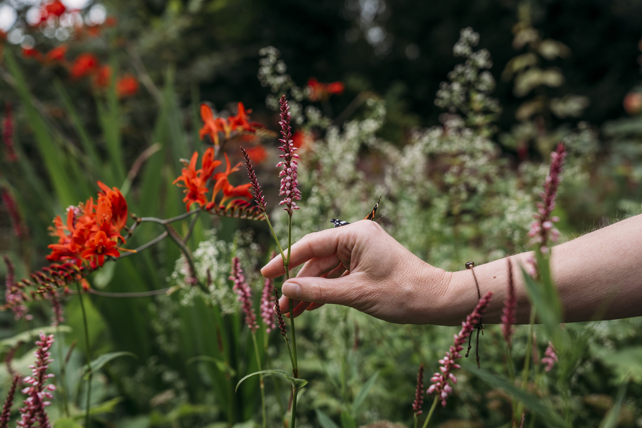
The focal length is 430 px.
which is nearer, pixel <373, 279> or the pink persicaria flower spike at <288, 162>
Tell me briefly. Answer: The pink persicaria flower spike at <288, 162>.
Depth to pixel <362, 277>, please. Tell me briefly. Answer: Around 455mm.
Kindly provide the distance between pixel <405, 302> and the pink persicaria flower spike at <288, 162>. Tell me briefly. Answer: Just about 217mm.
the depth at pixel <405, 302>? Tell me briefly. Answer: Approximately 467mm.
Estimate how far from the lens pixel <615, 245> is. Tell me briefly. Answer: Approximately 447mm.
